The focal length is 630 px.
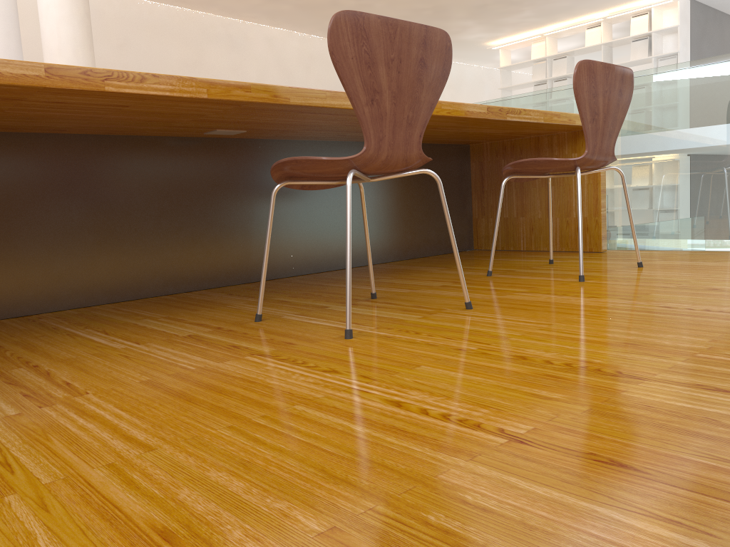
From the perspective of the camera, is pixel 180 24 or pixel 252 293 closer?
pixel 252 293

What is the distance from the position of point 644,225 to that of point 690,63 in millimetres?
5500

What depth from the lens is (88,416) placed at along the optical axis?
3.04ft

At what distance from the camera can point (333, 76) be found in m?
9.75

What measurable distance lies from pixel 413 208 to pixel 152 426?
2.33m

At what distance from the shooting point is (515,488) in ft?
2.04

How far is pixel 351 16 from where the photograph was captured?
1.32 metres

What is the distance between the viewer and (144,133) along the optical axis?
211 centimetres

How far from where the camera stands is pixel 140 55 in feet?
25.4

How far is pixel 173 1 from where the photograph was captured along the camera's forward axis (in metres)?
7.82

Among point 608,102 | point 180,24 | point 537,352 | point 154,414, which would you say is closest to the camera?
point 154,414

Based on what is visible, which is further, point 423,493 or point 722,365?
point 722,365

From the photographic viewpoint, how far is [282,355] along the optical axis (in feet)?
4.05

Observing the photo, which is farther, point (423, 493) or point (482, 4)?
point (482, 4)

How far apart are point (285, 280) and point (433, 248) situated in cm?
97

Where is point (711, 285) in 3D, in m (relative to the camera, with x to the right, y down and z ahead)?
(0.97, 0.03, 1.78)

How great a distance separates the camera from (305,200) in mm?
2633

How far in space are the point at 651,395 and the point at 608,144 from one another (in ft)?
4.80

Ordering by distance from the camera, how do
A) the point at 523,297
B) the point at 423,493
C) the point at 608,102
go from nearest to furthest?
1. the point at 423,493
2. the point at 523,297
3. the point at 608,102

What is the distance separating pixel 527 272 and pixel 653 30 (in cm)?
771

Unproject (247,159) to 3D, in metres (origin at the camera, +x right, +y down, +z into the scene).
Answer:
(-0.45, -0.44, 2.44)

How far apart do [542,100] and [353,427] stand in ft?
8.70

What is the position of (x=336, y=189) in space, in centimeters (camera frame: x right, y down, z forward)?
(-13, -37, 274)
